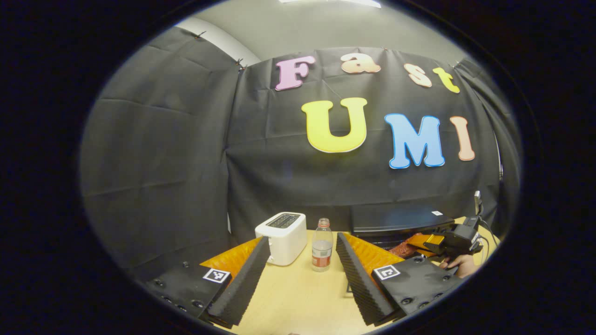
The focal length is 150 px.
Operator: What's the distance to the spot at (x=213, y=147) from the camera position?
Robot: Roughly 73.2cm
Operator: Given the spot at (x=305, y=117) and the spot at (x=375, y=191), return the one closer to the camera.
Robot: The spot at (x=375, y=191)
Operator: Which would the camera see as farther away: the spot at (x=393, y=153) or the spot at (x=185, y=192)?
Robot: The spot at (x=393, y=153)
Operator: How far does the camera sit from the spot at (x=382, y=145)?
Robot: Roughly 66.1cm
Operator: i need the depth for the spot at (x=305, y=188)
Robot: Roughly 76.2cm
